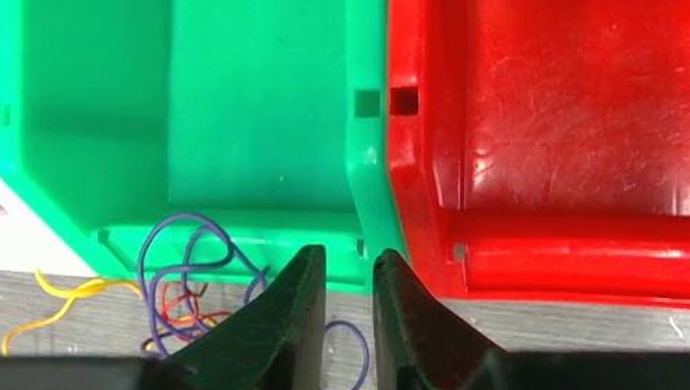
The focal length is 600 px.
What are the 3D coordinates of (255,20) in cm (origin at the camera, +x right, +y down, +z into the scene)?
(-3.5, -6.9, 23.8)

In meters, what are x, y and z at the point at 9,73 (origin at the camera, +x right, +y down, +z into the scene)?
(-0.100, -0.036, 0.179)

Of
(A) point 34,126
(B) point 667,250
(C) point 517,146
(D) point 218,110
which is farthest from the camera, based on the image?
(D) point 218,110

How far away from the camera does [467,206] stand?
212 millimetres

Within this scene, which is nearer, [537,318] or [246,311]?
[246,311]

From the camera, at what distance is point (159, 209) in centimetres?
24.5

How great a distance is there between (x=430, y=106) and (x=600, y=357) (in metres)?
0.121

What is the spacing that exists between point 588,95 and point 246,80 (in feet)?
0.420

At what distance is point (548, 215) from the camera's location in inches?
7.85

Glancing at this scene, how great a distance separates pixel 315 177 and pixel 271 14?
0.067m

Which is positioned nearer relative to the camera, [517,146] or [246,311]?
[246,311]

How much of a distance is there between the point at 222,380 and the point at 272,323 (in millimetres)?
25

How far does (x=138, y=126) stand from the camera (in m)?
0.232

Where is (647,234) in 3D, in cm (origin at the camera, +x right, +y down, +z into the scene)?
(8.5, 1.1, 16.6)

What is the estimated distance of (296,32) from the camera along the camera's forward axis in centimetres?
23.3

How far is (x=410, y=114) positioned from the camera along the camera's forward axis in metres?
0.147

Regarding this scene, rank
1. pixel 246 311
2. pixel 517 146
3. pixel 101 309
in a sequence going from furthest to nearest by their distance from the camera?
pixel 101 309 → pixel 517 146 → pixel 246 311

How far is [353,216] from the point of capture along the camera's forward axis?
19.8cm

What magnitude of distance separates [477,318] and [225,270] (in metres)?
0.091

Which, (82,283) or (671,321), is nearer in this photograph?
(671,321)

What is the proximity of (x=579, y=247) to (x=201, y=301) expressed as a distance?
0.507ft

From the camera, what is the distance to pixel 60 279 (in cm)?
27.2

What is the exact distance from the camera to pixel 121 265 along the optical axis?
215mm
